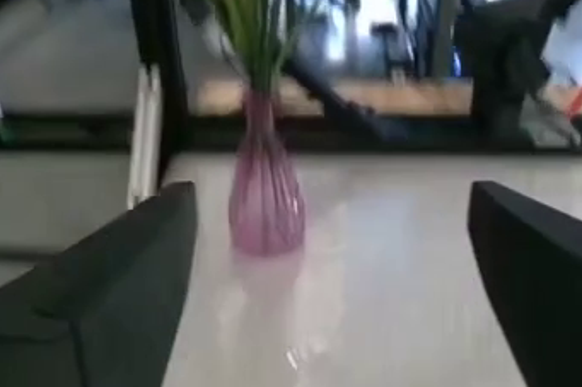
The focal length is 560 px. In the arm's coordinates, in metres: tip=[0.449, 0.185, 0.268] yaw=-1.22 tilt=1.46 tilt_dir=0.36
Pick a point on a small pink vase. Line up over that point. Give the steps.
Small pink vase: pixel (261, 198)
Spot straight below the gripper: below the image
Offset right in the image ≈ -0.046 m
Offset up in the image ≈ 0.290 m
Image right, in the arm's axes = (cos(yaw), sin(yaw)) = (cos(-1.22), sin(-1.22)) = (0.344, -0.939)
Image up, in the arm's axes = (-sin(yaw), cos(yaw)) = (0.939, 0.344)
Move = offset right * image right + offset up * image up = -0.046 * (0.344, -0.939) + 0.290 * (0.939, 0.344) = (0.256, 0.143) m
Goal = tip + move = (0.449, 0.185) + (0.256, 0.143) = (0.705, 0.328) m
Distance to move = sqrt(0.256^2 + 0.143^2) = 0.293 m
Already lined up (within 0.02 m)? 0.293 >= 0.02, so no
